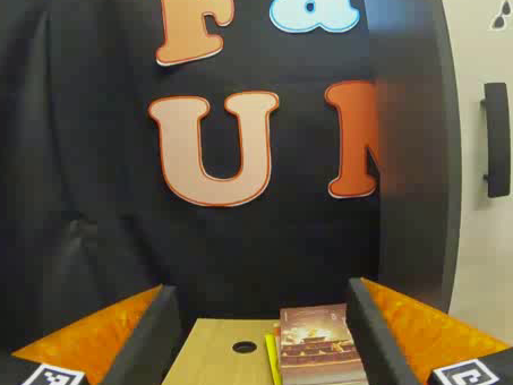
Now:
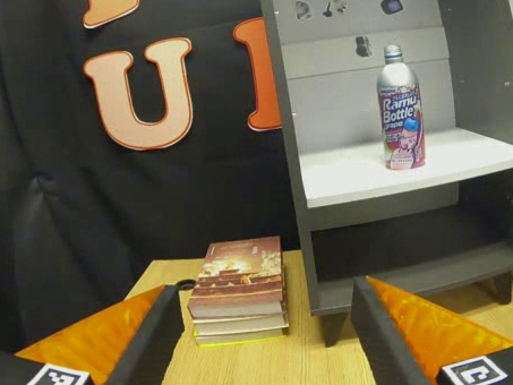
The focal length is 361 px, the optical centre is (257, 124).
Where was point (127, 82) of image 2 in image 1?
[199, 131]
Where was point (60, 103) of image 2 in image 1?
[114, 142]
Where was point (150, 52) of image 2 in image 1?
[230, 102]
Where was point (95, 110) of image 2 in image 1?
[156, 156]
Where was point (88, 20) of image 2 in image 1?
[162, 57]
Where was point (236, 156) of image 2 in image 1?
[313, 221]
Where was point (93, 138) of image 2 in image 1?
[148, 186]
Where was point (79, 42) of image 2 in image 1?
[148, 79]
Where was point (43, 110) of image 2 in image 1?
[94, 147]
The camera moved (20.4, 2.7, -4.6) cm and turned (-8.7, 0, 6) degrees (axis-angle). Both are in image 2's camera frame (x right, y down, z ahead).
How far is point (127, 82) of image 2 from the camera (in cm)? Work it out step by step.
Same point in image 1: (199, 131)
Lens distortion: too large to triangulate
Depth by eye ≈ 93.6 cm
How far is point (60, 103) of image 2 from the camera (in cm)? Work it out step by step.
Same point in image 1: (114, 142)
Lens distortion: too large to triangulate
Depth by eye ≈ 96.5 cm
